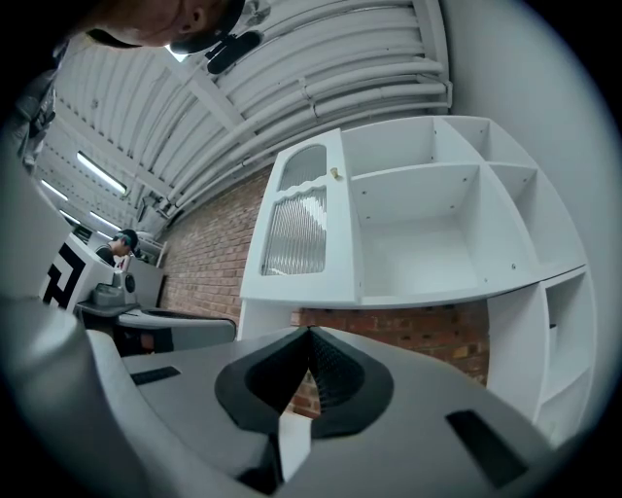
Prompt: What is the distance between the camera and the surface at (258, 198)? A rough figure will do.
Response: The surface at (258, 198) lies at roughly 116 centimetres from the camera.

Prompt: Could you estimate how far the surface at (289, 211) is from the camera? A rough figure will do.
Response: Seen from the camera, the surface at (289, 211) lies at a depth of 43 centimetres.

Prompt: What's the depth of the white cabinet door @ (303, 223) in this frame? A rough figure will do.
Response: The white cabinet door @ (303, 223) sits 39 centimetres from the camera.

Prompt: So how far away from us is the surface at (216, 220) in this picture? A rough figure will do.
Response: The surface at (216, 220) appears at a camera distance of 137 centimetres.

